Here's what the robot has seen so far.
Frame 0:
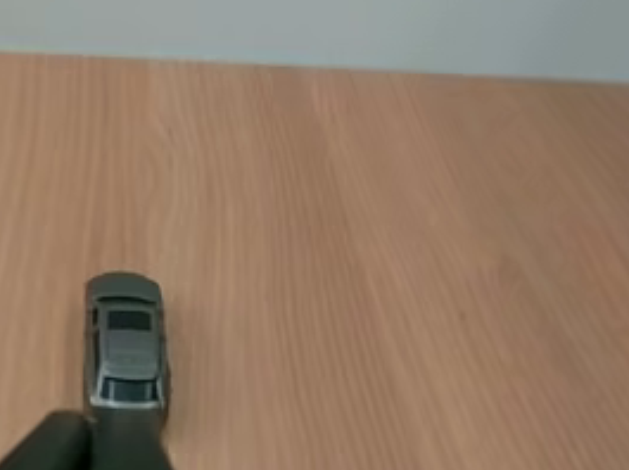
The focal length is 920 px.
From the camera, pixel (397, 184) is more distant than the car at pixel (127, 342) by 14 centimeters.
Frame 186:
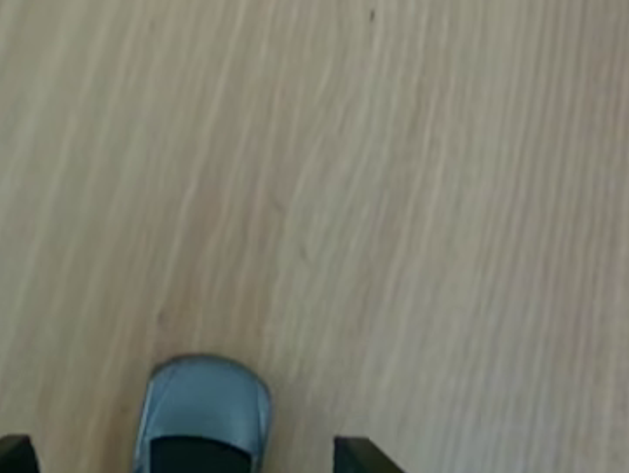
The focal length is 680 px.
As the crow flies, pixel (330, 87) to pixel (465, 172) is 4 centimeters.
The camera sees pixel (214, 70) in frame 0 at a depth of 48 centimeters.
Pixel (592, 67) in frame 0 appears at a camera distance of 53 centimeters.
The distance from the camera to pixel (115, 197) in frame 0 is 37 centimeters.
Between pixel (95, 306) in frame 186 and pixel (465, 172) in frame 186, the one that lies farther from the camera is pixel (465, 172) in frame 186.
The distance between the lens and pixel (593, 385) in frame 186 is 17 centimeters.
